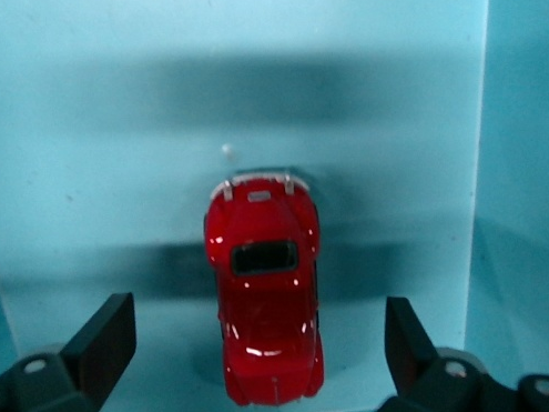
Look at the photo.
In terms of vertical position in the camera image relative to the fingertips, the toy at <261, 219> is further up.
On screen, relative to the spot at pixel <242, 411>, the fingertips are higher.
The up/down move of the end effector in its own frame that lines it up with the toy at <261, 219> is 0.036 meters up.
